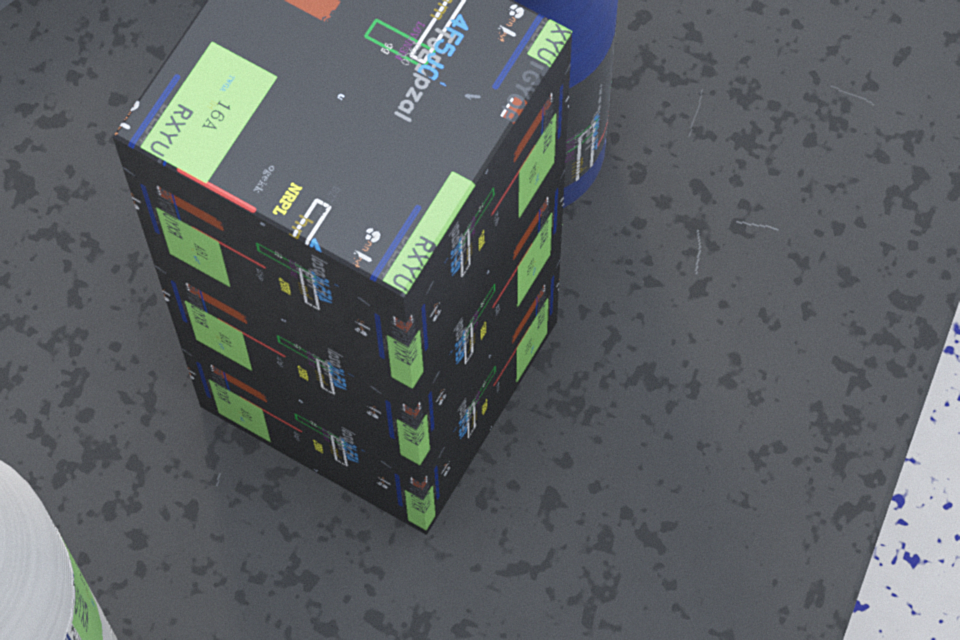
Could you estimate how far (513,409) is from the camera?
0.772 m

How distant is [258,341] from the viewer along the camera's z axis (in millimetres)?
679

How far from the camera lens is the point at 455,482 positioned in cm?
75.9

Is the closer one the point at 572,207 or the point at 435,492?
the point at 435,492

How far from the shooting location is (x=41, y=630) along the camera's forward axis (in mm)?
611

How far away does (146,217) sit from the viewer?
0.638 meters

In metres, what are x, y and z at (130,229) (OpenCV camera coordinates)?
(-0.098, -0.025, 0.790)

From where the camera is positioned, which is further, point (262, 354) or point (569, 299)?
point (569, 299)

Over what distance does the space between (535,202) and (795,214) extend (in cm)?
14.7

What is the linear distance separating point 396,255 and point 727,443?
20.4cm

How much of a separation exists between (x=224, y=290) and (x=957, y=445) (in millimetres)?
1007

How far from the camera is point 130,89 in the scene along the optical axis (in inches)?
31.69

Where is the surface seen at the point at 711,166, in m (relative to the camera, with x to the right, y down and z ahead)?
(0.065, -0.043, 0.796)

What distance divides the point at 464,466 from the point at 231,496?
0.064 meters

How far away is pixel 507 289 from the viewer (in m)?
0.687

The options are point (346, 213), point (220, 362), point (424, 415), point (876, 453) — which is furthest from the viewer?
point (876, 453)

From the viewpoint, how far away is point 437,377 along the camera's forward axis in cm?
66.2
